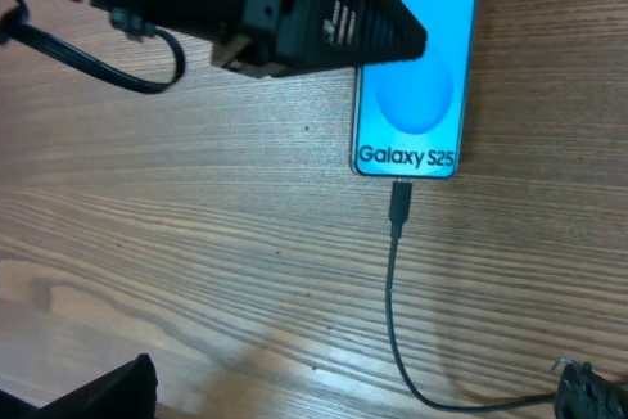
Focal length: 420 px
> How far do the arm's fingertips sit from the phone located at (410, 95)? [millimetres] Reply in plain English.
roughly 177 millimetres
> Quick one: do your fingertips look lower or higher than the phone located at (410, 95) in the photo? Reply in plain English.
In the photo, the fingertips appear lower than the phone located at (410, 95).
